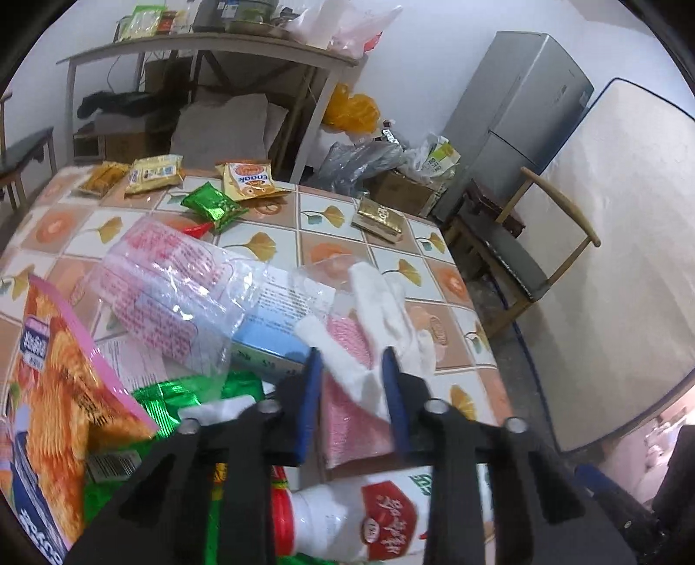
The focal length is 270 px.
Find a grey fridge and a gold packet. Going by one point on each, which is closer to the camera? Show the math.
Grey fridge: pixel (517, 117), depth ~ 108.6 cm
Gold packet: pixel (379, 217), depth ~ 37.9 cm
Comparison: 37.9 < 108.6
Closer: gold packet
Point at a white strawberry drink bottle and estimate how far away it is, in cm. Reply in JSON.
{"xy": [369, 517], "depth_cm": 9.2}
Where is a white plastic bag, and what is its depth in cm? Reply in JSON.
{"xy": [382, 304], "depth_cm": 16.2}
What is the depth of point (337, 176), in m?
1.127
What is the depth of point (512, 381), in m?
0.997
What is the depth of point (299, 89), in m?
1.221
